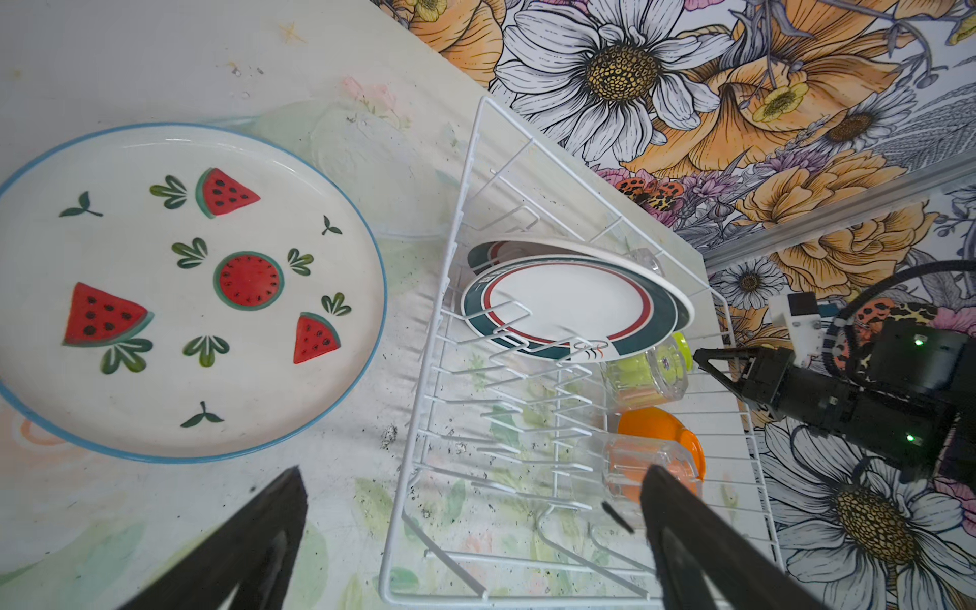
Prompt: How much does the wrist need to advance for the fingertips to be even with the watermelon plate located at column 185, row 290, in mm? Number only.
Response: 132

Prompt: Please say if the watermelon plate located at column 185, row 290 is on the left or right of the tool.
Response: left

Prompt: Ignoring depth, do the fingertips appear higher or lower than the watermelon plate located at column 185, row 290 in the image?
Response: lower

